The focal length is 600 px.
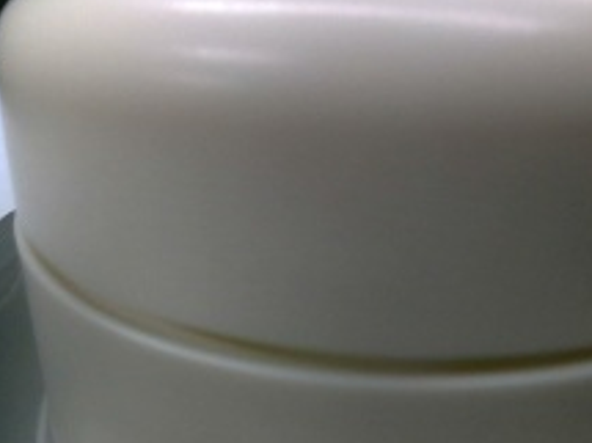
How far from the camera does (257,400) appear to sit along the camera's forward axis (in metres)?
0.051

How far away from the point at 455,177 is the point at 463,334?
0.51 inches

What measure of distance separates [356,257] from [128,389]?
26mm

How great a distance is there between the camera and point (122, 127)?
0.151ft

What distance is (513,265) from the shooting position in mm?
45

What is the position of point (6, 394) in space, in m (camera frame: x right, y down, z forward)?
(-0.033, 0.020, 0.069)

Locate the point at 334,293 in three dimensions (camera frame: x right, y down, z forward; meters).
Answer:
(0.003, 0.005, 0.046)

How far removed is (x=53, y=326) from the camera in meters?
0.060

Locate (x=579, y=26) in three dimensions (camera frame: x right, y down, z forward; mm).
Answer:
(20, -14, 41)

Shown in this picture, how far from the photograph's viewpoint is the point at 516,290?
0.045 meters

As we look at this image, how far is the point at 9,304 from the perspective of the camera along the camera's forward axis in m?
0.069

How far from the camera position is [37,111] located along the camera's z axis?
0.051 meters

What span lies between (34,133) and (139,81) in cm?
1.4

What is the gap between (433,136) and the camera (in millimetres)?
41

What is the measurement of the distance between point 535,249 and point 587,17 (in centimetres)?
1.7

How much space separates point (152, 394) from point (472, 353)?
0.028m

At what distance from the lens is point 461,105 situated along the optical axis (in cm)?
4.1
